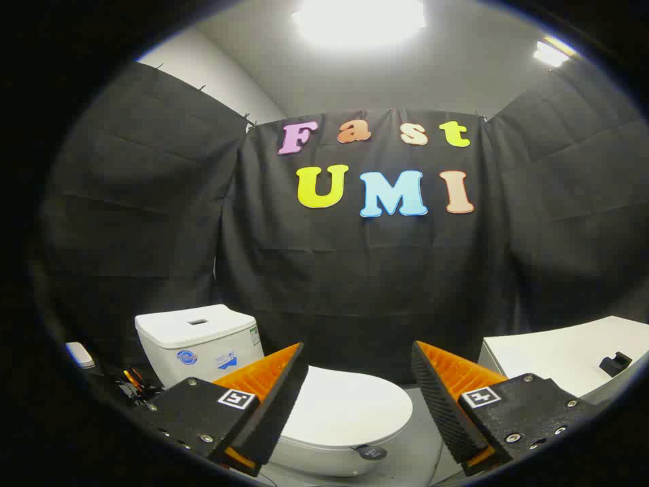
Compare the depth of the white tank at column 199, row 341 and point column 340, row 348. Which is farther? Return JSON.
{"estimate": "point column 340, row 348"}
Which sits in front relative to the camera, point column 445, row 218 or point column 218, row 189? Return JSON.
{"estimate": "point column 445, row 218"}
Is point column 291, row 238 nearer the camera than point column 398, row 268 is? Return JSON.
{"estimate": false}
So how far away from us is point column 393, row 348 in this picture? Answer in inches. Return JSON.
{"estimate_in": 39.2}
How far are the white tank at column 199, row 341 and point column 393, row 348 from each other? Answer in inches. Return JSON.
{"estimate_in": 37.1}
